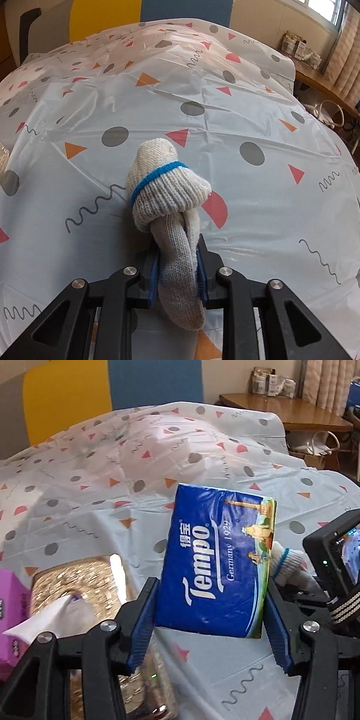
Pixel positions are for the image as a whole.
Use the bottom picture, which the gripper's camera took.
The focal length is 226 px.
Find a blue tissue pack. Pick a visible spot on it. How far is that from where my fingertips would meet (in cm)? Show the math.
Where the fingertips would meet: pixel (207, 581), depth ≈ 13.1 cm
Blue tissue pack: pixel (216, 563), depth ≈ 10.3 cm
Ahead = object depth - fingertip depth = 10.3 - 13.1 = -2.8 cm
Right of the fingertips ≈ 0.4 cm
Down from the fingertips ≈ -1.6 cm
Distance = sqrt(ahead^2 + right^2 + down^2) = sqrt((-2.8)^2 + 0.4^2 + (-1.6)^2) = 3.2 cm
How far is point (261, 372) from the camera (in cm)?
107.0
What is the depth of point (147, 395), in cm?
75.1
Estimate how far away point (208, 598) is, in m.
0.098
